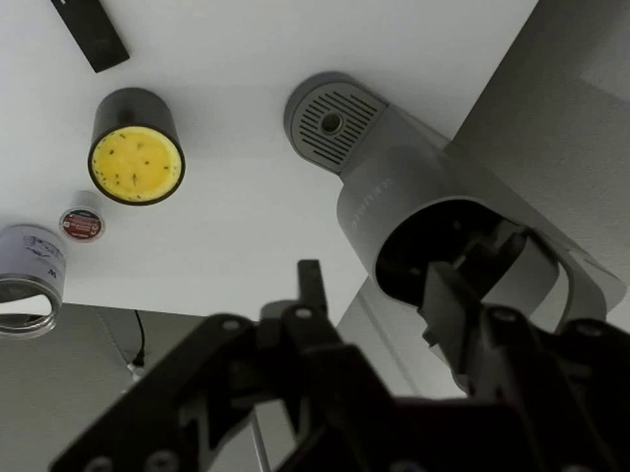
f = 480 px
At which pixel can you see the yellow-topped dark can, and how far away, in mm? (135, 154), 456 mm
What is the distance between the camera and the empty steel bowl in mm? not in the image
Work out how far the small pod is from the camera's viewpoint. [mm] 539 mm
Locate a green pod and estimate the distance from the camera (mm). not in view
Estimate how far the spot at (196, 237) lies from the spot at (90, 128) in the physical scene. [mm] 198 mm
